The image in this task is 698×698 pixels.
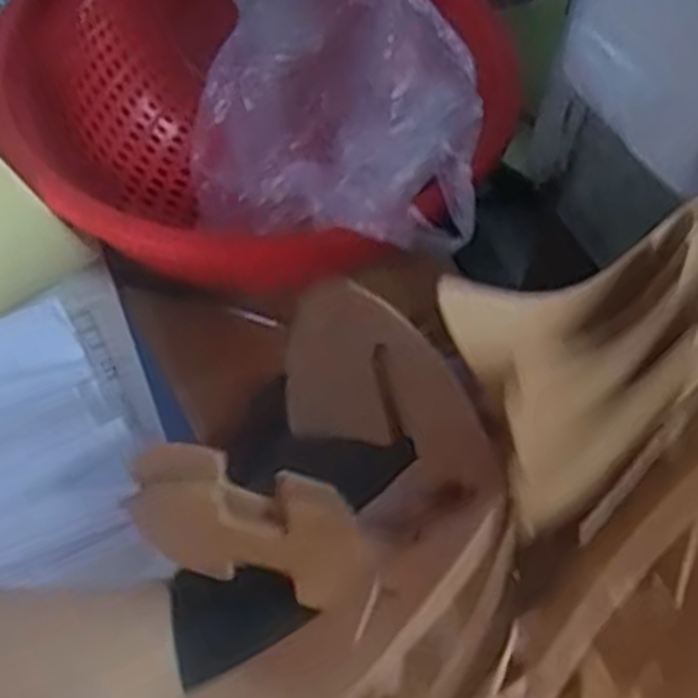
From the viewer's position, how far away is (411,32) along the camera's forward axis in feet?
1.848

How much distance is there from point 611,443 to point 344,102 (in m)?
0.418

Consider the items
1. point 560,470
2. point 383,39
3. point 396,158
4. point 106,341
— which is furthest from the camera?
point 106,341

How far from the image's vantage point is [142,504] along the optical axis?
29.9cm

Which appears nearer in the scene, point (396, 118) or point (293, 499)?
point (293, 499)

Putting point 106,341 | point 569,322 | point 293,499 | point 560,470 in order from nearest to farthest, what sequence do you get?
point 560,470
point 569,322
point 293,499
point 106,341

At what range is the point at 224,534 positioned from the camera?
11.17 inches

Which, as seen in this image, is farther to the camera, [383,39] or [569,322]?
[383,39]

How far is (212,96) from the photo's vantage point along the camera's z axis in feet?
1.856

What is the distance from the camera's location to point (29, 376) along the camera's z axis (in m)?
0.617

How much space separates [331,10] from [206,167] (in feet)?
0.432

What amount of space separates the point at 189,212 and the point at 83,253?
0.085 metres

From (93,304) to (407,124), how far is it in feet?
0.919

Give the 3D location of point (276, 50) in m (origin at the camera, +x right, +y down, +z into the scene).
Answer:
(-0.044, -0.181, 0.559)

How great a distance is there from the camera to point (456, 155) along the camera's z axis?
23.80 inches

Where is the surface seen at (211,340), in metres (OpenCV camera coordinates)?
(-0.108, -0.007, 0.723)

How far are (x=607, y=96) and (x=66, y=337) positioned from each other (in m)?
0.390

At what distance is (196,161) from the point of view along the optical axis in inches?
23.94

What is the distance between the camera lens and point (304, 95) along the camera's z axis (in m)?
0.573

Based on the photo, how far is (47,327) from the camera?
61.4 centimetres

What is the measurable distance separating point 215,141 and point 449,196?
15.5 centimetres

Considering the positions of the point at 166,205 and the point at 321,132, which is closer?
the point at 321,132

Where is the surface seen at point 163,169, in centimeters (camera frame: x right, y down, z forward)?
(-13.1, -12.7, 65.4)
